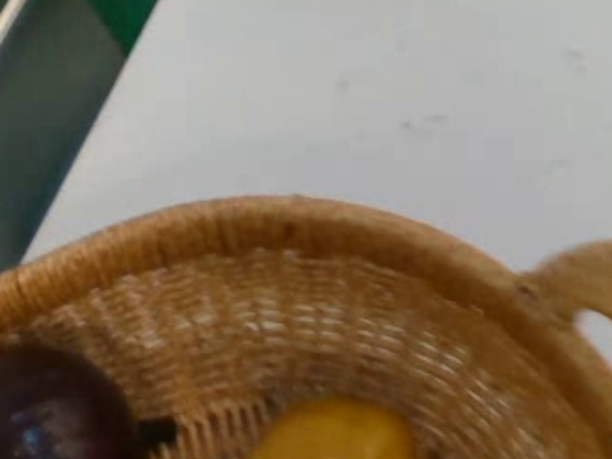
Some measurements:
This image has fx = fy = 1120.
As far as I can tell, the dark purple onion near [36, 458] is 34 centimeters from the camera.
Between pixel [566, 225] and pixel [177, 216], the one closer to the camera is pixel [177, 216].
Looking through the camera, pixel [309, 456] is about 35 centimeters away.
